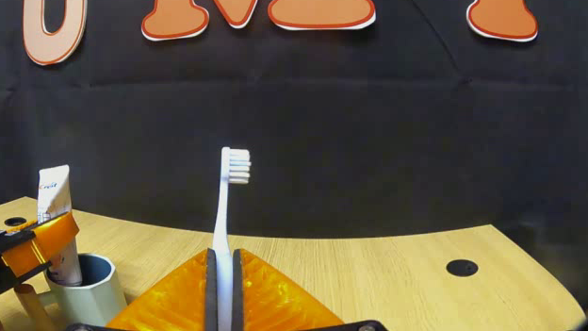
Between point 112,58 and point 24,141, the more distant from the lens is point 24,141.
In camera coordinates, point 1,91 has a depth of 46.2 centimetres.
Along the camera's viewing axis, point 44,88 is 46.7 centimetres out.
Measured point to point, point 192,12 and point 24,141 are 56.6 centimetres apart.
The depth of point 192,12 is 37.9 centimetres.
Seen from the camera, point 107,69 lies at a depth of 43.4 centimetres.
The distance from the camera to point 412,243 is 47.8 centimetres.
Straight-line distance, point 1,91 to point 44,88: 18.3 centimetres.
